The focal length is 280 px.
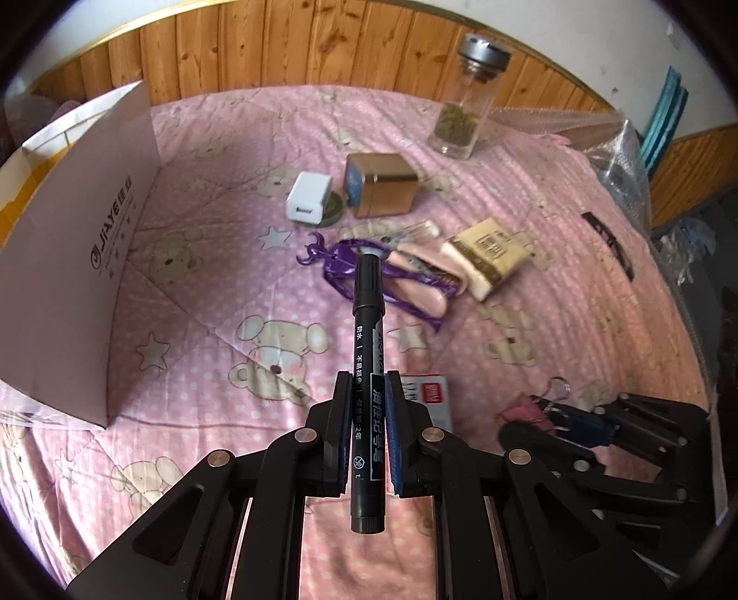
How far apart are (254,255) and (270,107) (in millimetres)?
329

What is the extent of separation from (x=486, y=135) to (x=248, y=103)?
1.437 feet

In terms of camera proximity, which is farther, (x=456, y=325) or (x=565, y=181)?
(x=565, y=181)

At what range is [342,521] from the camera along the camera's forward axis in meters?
0.12

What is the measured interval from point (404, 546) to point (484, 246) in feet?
0.74

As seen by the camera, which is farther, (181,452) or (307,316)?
(307,316)

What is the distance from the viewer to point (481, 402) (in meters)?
0.17

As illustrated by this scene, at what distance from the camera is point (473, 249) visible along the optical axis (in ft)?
0.70

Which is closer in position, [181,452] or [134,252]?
[181,452]

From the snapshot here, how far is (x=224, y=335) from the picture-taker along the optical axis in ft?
0.55

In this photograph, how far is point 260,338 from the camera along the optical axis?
173 millimetres

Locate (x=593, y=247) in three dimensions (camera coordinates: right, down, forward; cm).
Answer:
(33.9, -8.7, 31.6)

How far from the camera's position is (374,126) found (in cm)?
36.3

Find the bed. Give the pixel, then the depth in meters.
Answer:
(577, 300), 0.246 meters

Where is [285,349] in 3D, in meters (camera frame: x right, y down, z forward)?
(-0.050, 0.027, 0.172)

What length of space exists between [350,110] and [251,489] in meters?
0.49

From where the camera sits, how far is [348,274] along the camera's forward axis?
19.6 centimetres

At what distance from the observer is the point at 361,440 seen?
10.4 cm
